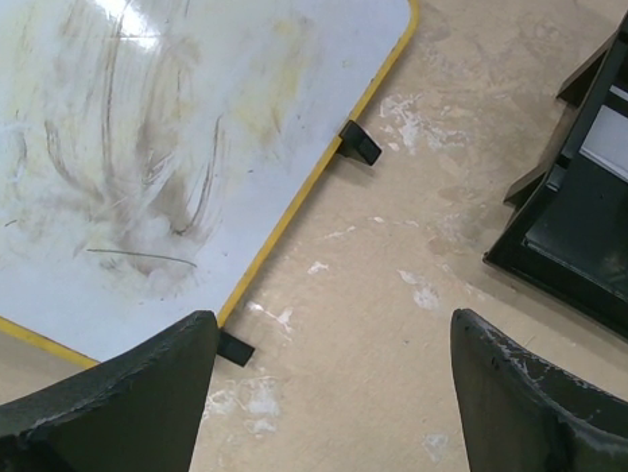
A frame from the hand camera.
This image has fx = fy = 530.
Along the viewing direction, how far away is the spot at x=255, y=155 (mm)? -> roughly 306 millimeters
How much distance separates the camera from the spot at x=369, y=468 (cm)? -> roughly 31.9 centimeters
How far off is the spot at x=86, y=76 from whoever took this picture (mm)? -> roughly 259 millimeters
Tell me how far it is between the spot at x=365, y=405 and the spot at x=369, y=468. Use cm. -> roughly 3.8 centimeters
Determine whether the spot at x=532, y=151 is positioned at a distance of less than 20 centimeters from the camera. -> no
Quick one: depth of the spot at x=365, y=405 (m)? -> roughly 0.326 meters
